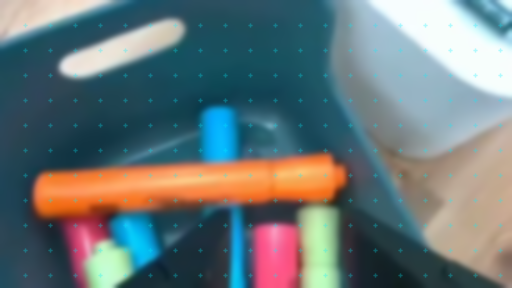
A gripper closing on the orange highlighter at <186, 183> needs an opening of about 1.6 cm.
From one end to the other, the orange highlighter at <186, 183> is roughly 11.8 cm.
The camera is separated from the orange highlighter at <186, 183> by 15.5 cm.
